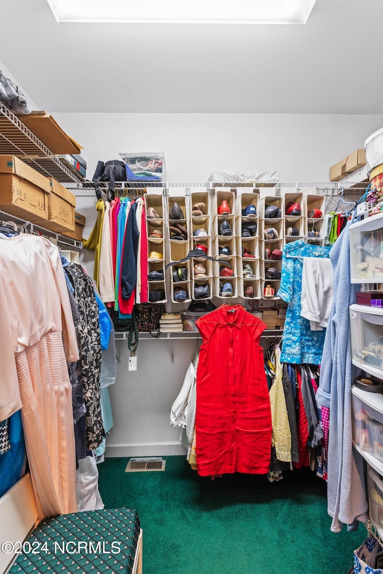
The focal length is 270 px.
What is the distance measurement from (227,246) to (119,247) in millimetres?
862

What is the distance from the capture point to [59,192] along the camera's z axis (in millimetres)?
1674

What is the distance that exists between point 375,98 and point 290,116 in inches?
26.4

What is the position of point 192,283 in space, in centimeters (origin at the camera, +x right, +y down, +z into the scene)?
(1, -3, 212)

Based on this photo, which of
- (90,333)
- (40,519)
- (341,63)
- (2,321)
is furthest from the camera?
(341,63)

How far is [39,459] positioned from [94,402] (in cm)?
52

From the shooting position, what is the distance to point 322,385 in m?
1.44

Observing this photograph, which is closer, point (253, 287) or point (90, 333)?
point (90, 333)

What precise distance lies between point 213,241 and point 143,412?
5.59 feet

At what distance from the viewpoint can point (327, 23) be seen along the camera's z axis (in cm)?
159

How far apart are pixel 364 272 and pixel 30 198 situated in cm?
163

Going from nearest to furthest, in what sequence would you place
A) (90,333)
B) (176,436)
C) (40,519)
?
(40,519)
(90,333)
(176,436)

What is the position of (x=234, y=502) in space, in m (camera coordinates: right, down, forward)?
(0.30, 1.53, 1.92)

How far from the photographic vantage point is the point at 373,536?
1.27 m

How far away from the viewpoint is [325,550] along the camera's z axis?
1.59 metres

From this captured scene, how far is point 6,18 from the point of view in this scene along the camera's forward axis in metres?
1.54

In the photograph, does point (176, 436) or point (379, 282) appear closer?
point (379, 282)

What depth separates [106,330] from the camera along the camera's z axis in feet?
6.09

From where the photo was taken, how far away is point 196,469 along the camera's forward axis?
2115 millimetres

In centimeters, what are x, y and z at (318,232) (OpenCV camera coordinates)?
(105, -45, 224)

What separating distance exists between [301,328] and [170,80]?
7.02 ft

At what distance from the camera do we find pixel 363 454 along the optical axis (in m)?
1.19

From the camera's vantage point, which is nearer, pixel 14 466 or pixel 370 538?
pixel 14 466
